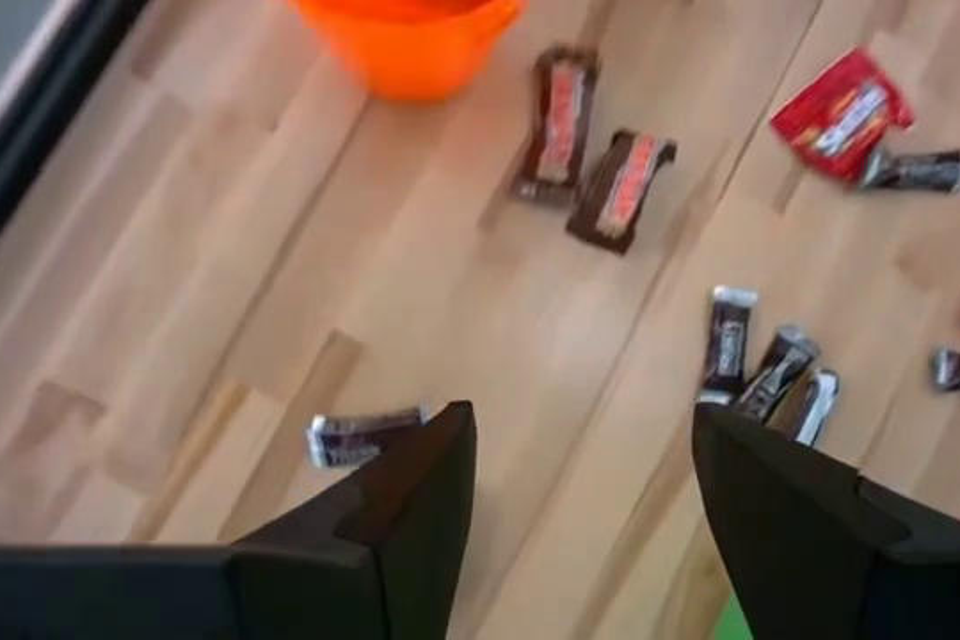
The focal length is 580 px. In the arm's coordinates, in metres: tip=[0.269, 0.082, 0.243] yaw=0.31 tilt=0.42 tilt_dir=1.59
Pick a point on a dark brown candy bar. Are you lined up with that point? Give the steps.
Dark brown candy bar: pixel (603, 221)
Going straight down, the gripper lands at: (500, 379)
Gap right in the image ≈ 0.062 m
Gap up in the image ≈ 0.097 m
Image right, in the arm's axes = (cos(yaw), sin(yaw)) = (cos(0.31), sin(0.31)) = (0.952, 0.305)
Image up, in the arm's axes = (-sin(yaw), cos(yaw)) = (-0.305, 0.952)
Move = gap right · image right + gap up · image up = 0.062 · (0.952, 0.305) + 0.097 · (-0.305, 0.952) = (0.029, 0.111) m
Target = tip + move = (0.269, 0.082) + (0.029, 0.111) = (0.298, 0.193) m
Length of the move = √(0.029² + 0.111²) = 0.115 m
Lined up (within 0.02 m)? 0.115 ≥ 0.02, so no
